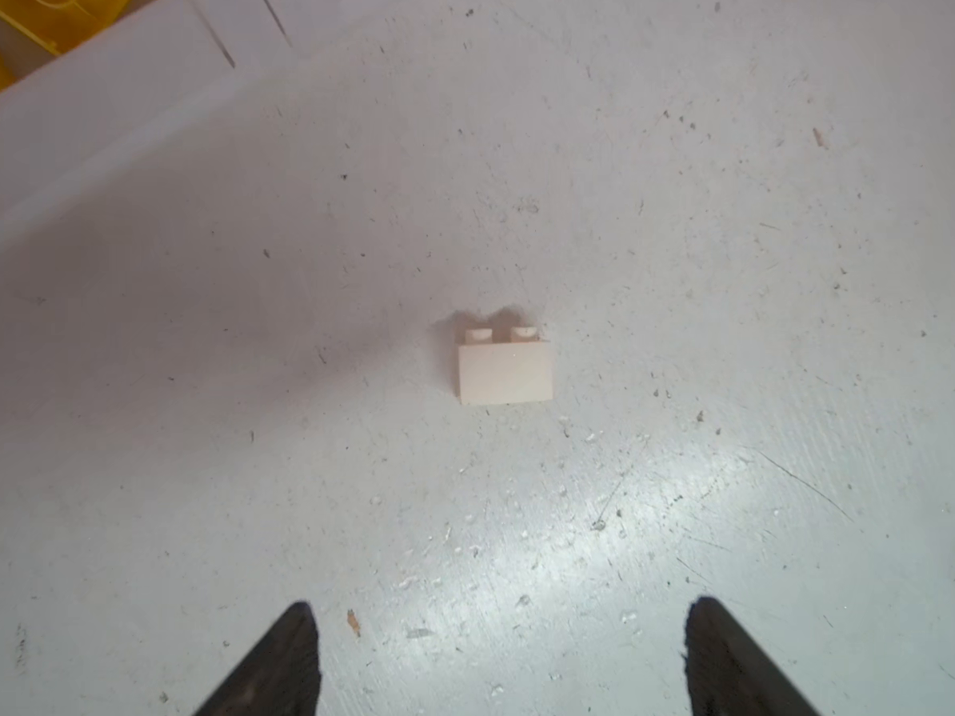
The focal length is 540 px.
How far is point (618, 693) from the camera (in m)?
0.210
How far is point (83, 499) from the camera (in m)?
0.178
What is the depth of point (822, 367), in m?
0.217
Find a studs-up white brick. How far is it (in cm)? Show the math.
Pixel: (503, 370)
Edge pixels: (458, 366), (552, 365)
Apparent size = sqrt((552 - 458)**2 + (366 - 365)**2) = 94 px
Physical size ~ 3.2 cm
Depth = focal length * physical size / apparent size = 540 * 3.2 / 94 = 18.4 cm
